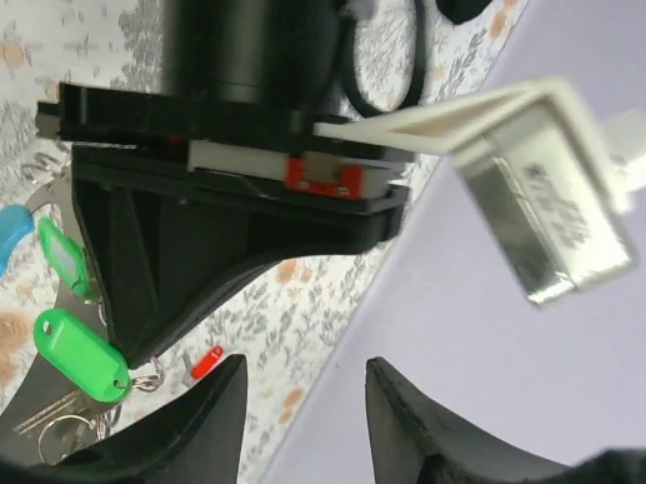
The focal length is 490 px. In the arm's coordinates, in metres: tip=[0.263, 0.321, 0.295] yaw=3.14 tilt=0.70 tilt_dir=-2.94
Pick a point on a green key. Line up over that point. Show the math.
Green key: at (71, 348)
Where the gripper would land: (28, 97)
Offset right in the image ≈ -0.052 m (as if seen from straight overhead; perspective puts the point's pixel right of the landing spot)
Offset up in the image ≈ -0.027 m
Image right, in the arm's axes = (cos(yaw), sin(yaw)) = (cos(3.14), sin(3.14)) = (-1.000, 0.002)
Image up, in the arm's axes = (-sin(yaw), cos(yaw)) = (-0.002, -1.000)
Move = offset right × image right + offset up × image up = -0.052 × (-1.000, 0.002) + (-0.027) × (-0.002, -1.000) = (0.052, 0.027) m
Goal = tip + move = (0.263, 0.321) + (0.052, 0.027) = (0.315, 0.348) m
Length of the move = √(0.052² + 0.027²) = 0.059 m
Already lined up (within 0.02 m)? 0.059 ≥ 0.02, so no
